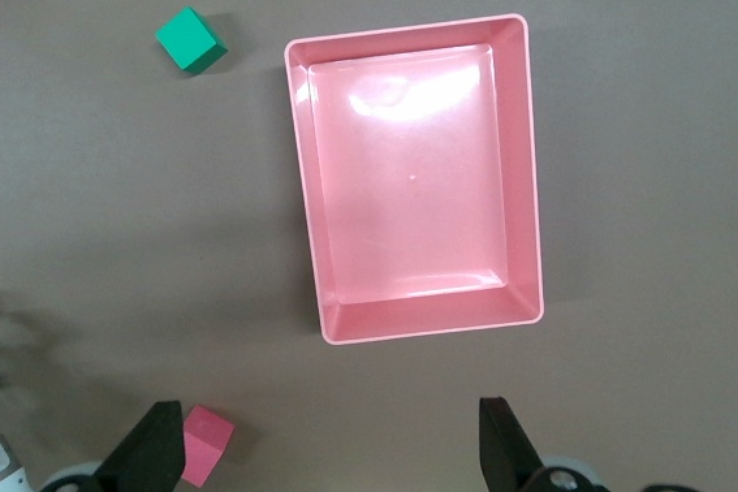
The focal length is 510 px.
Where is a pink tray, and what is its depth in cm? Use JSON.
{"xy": [411, 116], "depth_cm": 60.3}
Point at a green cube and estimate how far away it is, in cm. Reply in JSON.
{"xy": [186, 37], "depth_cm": 54.2}
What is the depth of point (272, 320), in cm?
65.1
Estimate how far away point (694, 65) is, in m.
0.59
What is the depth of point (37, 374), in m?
0.67
